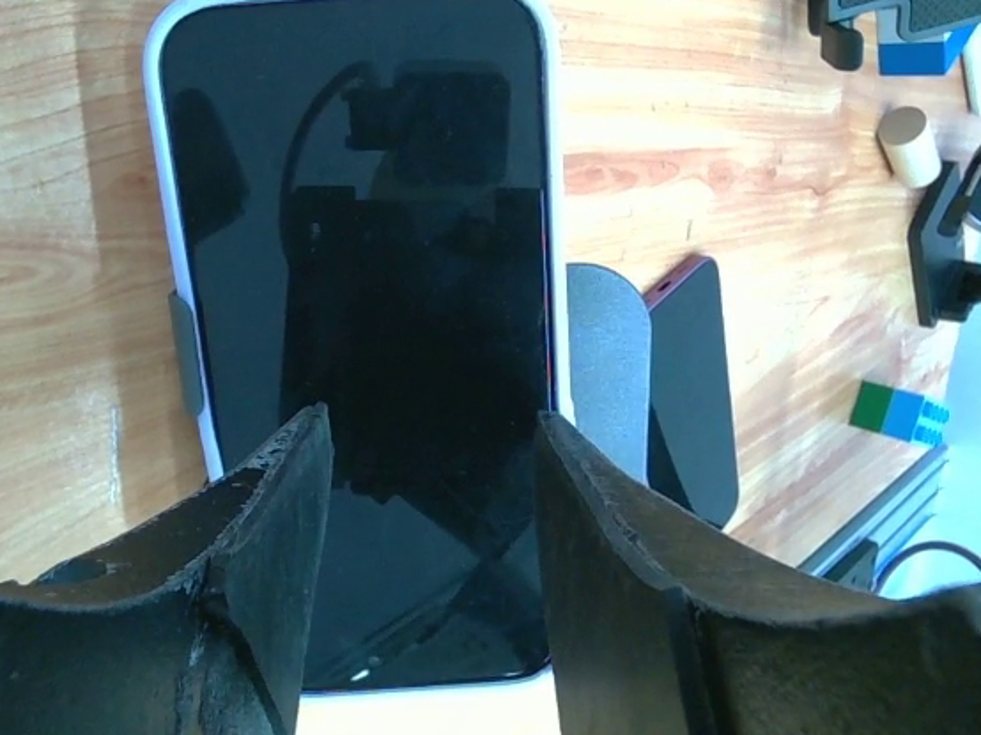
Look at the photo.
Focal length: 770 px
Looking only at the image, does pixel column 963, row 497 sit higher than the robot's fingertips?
No.
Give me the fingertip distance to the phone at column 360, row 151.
54 millimetres from the fingertips.
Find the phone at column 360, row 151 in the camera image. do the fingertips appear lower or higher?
The fingertips are lower in the camera image.
